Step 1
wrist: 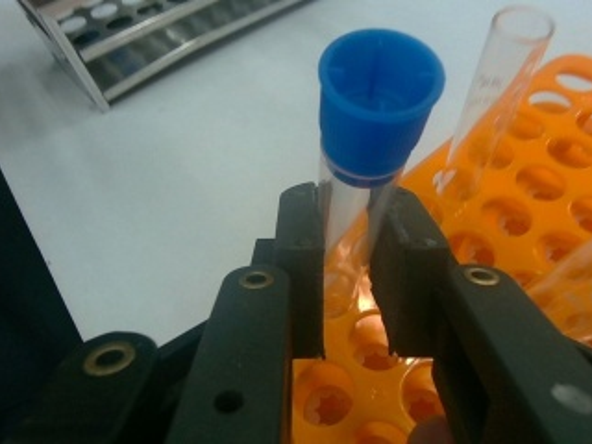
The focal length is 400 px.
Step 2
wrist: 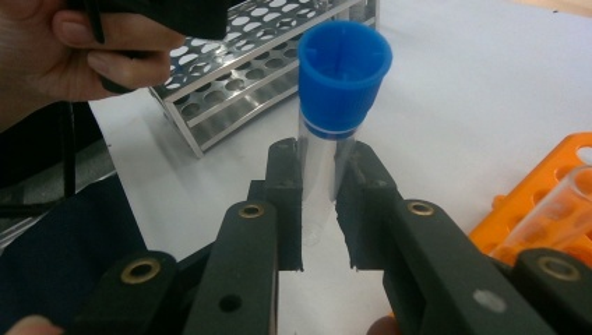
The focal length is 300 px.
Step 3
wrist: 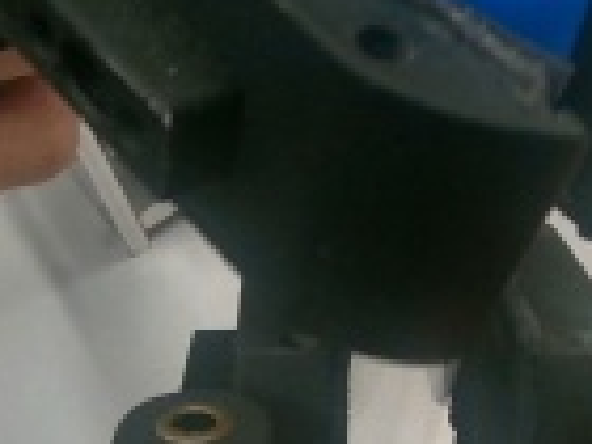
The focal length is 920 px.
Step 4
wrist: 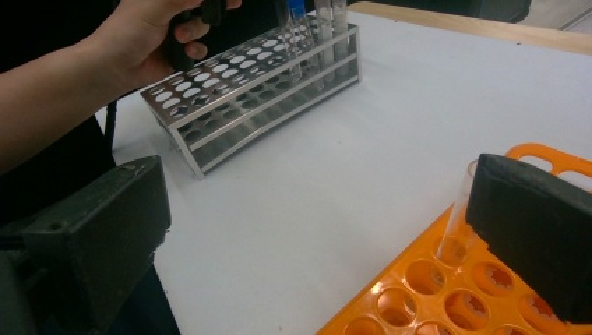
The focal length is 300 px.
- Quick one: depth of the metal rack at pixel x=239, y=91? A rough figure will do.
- The z-distance from the camera to the metal rack at pixel x=239, y=91 is 303 millimetres.
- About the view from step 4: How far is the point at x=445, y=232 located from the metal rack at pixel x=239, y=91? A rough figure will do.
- The distance of the point at x=445, y=232 from the metal rack at pixel x=239, y=91 is about 223 millimetres.
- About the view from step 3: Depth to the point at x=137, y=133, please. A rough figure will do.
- In camera coordinates, the point at x=137, y=133 has a depth of 75 millimetres.
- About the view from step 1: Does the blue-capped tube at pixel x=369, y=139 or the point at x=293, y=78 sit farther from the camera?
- Of the blue-capped tube at pixel x=369, y=139 and the point at x=293, y=78, the more distant from the viewpoint is the point at x=293, y=78.
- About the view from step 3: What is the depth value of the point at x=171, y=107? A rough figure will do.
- The point at x=171, y=107 sits 71 millimetres from the camera.
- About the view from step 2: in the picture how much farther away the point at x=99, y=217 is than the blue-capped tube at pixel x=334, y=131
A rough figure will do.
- Compared with the blue-capped tube at pixel x=334, y=131, the point at x=99, y=217 is farther from the lens by 245 millimetres.
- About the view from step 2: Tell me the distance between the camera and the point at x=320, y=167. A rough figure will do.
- From where the picture was taken, the point at x=320, y=167 is about 82 millimetres away.
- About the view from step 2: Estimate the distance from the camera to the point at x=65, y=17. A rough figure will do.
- The distance between the lens and the point at x=65, y=17 is 150 millimetres.
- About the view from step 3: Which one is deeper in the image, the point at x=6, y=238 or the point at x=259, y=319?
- From the camera's viewpoint, the farther of the point at x=259, y=319 and the point at x=6, y=238 is the point at x=6, y=238.
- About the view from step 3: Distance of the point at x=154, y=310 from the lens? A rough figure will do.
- The depth of the point at x=154, y=310 is 265 millimetres.
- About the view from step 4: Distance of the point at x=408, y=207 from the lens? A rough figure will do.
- The range from the camera to the point at x=408, y=207 is 248 millimetres.
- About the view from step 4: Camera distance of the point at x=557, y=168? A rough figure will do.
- Looking through the camera, the point at x=557, y=168 is about 189 millimetres away.
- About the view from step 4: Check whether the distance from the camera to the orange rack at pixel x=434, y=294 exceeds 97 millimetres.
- Yep
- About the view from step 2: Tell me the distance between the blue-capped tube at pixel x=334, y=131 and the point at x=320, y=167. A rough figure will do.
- The 3D distance between the blue-capped tube at pixel x=334, y=131 and the point at x=320, y=167 comes to 14 millimetres.
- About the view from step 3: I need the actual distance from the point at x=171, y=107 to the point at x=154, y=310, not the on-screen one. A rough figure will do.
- The point at x=154, y=310 lies at a distance from the point at x=171, y=107 of about 200 millimetres.
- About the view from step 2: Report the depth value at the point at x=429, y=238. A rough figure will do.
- The estimated depth of the point at x=429, y=238 from the camera is 63 millimetres.
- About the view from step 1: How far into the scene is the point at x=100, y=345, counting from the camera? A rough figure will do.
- The z-distance from the camera to the point at x=100, y=345 is 63 millimetres.
